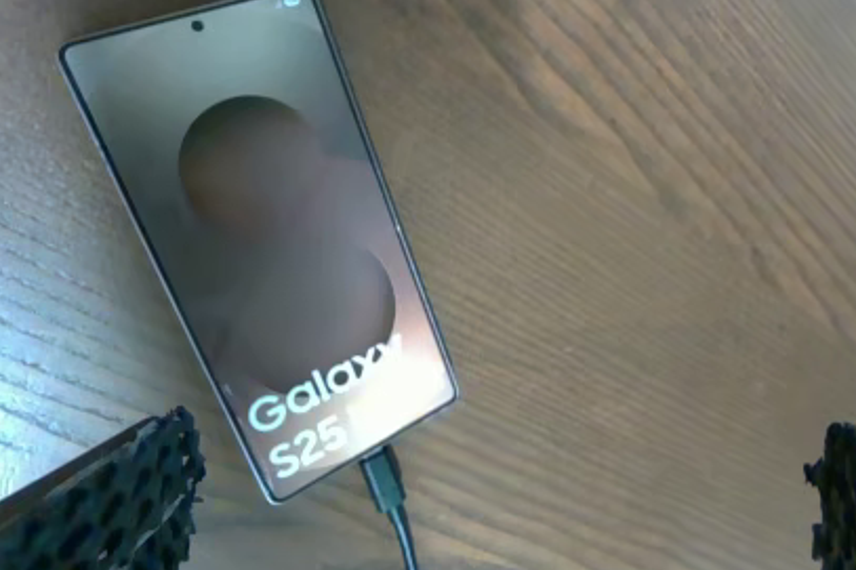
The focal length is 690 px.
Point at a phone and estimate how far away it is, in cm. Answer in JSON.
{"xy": [211, 85], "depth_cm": 21.1}
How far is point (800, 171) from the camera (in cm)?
39.9
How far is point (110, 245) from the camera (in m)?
0.21
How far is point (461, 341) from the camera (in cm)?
28.1
